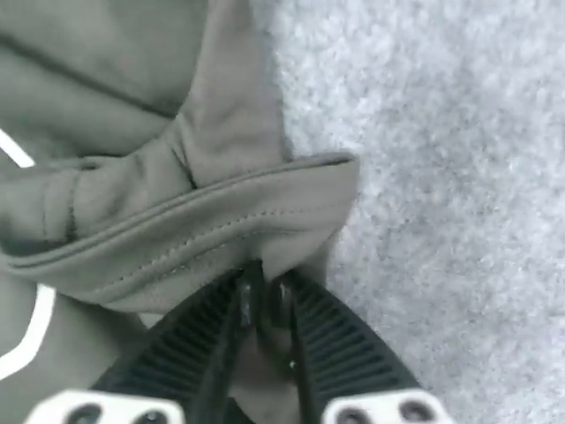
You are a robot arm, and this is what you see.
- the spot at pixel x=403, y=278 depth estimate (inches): 5.5
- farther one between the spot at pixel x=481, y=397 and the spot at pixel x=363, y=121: spot at pixel x=481, y=397
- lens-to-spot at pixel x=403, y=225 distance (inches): 5.3
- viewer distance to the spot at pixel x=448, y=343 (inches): 5.9
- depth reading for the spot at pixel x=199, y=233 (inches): 4.9
